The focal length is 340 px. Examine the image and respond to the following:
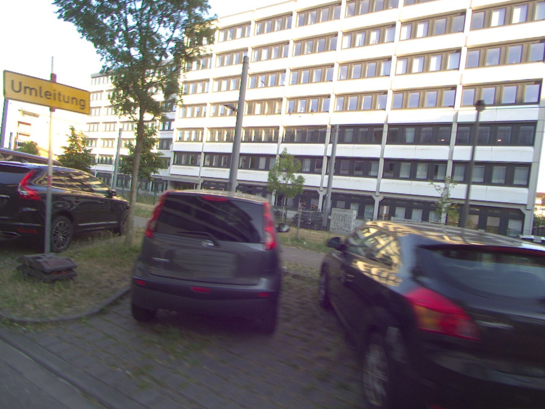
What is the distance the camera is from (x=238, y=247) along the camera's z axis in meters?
3.46

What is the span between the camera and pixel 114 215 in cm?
894

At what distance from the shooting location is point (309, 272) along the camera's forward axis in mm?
6911

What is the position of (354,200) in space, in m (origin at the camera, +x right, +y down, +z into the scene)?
(8.21, -0.38, 33.39)

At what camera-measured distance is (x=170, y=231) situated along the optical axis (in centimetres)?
352

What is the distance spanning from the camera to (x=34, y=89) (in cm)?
461

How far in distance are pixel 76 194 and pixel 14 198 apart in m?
1.33

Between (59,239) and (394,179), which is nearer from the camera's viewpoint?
(59,239)

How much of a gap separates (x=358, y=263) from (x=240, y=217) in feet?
4.33

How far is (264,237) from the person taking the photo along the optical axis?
3.60 m

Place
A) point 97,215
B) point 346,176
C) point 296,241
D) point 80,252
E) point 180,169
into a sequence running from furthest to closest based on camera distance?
point 180,169 → point 346,176 → point 296,241 → point 97,215 → point 80,252

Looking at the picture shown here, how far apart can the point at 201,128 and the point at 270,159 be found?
12279 mm

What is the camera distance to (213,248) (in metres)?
3.43

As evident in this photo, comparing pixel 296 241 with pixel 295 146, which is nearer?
pixel 296 241

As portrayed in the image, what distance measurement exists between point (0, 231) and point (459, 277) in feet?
23.1

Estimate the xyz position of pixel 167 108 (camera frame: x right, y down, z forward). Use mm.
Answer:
(-1955, -1732, 6470)

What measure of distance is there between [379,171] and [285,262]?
87.4ft

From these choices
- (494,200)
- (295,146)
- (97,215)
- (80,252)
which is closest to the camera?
(80,252)

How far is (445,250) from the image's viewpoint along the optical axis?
7.87ft

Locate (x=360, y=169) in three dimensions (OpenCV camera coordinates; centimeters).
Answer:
(995, -377, 3772)

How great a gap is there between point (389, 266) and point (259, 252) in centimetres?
131

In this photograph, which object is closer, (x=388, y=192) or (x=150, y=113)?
(x=150, y=113)

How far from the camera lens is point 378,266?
117 inches
